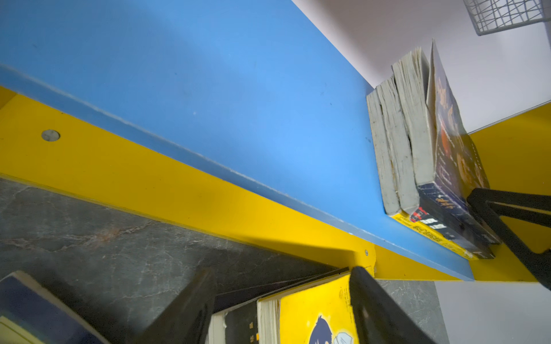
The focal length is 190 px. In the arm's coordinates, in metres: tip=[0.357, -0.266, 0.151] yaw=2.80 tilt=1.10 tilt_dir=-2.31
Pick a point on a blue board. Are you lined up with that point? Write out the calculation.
Blue board: at (238, 104)
Going straight down, the gripper lands at: (276, 281)
Error right in the image ≈ -0.033 m
Error up in the image ≈ 0.084 m
Image right, in the arm's axes = (cos(yaw), sin(yaw)) = (cos(2.80), sin(2.80)) = (-0.942, 0.335)
Image up, in the arm's axes = (-sin(yaw), cos(yaw)) = (-0.335, -0.942)
Move = error right × image right + error up × image up = -0.033 × (-0.942, 0.335) + 0.084 × (-0.335, -0.942) = (0.003, -0.090) m
Target = tip + move = (0.357, -0.266) + (0.003, -0.090) = (0.360, -0.356) m
Length of the move = √(0.003² + (-0.090)²) = 0.090 m
Lined up (within 0.02 m)? 0.090 ≥ 0.02, so no
